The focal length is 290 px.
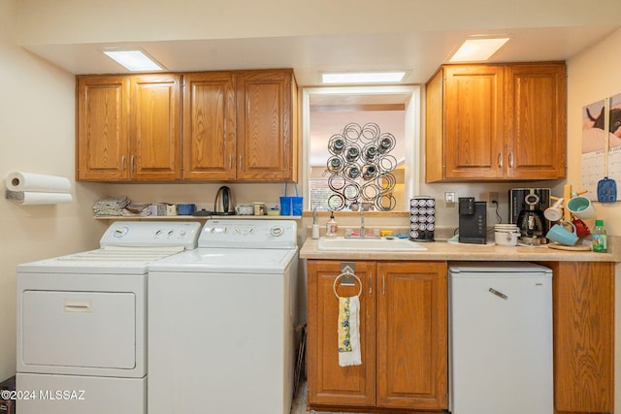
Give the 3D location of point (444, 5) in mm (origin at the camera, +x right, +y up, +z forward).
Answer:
(743, 1115, 1575)

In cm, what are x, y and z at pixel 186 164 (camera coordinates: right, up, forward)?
(-89, 31, 205)

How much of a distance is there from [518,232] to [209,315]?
197 centimetres

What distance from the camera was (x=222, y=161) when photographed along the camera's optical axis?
2031mm

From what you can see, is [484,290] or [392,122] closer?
[484,290]

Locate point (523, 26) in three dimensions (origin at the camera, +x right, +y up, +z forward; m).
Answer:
(1.16, 0.98, 1.55)

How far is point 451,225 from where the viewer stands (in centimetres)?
228

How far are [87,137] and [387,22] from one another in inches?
85.9

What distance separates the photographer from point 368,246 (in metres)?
2.09

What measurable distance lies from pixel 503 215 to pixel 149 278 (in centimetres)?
249

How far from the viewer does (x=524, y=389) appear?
60.1 inches

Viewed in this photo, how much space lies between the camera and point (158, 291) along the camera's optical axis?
145 centimetres

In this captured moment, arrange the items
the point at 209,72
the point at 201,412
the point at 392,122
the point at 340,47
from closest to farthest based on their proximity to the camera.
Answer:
the point at 201,412
the point at 340,47
the point at 209,72
the point at 392,122

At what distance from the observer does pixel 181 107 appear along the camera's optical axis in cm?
204

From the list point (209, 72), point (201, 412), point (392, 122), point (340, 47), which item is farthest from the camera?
point (392, 122)

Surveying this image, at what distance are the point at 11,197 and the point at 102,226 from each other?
710 mm

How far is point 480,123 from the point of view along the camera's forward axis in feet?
6.40

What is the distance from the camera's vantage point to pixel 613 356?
153cm

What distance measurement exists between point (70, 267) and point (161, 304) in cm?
52

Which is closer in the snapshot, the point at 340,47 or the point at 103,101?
the point at 340,47

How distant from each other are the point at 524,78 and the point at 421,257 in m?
1.47

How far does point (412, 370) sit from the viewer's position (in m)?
1.58
